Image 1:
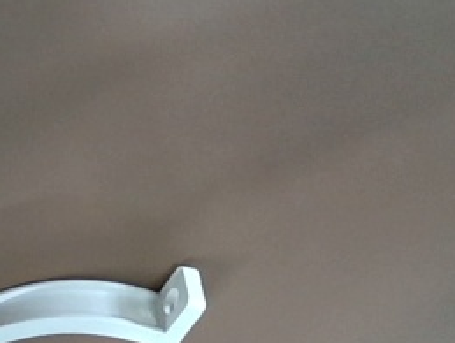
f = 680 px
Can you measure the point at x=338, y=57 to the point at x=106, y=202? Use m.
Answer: 0.098
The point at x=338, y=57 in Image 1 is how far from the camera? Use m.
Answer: 0.250
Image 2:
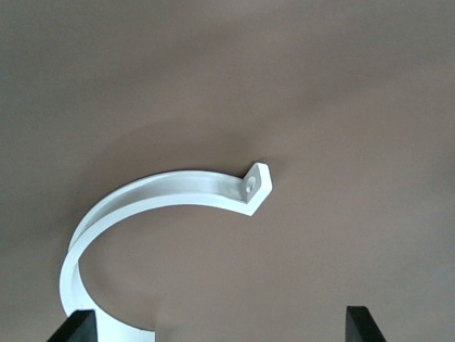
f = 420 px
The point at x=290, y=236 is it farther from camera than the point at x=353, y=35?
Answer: Yes.
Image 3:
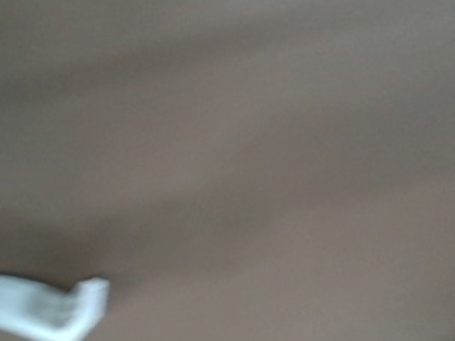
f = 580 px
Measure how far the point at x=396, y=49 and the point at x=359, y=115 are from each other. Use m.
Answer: 0.030
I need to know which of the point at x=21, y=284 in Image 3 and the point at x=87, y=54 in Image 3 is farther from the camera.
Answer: point at x=21, y=284 in Image 3
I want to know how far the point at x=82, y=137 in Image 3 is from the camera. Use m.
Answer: 0.241
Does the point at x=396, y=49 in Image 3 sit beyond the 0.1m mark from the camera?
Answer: Yes.
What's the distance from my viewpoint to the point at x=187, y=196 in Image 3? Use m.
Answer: 0.258
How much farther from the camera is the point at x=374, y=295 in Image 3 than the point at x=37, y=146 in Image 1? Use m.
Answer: 0.060
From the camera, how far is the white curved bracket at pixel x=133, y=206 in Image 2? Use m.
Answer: 0.246
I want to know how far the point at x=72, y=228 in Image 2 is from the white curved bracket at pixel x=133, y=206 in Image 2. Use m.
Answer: 0.057
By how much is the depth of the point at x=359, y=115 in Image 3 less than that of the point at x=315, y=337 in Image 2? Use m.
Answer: 0.121
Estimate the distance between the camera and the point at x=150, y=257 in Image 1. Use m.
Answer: 0.263
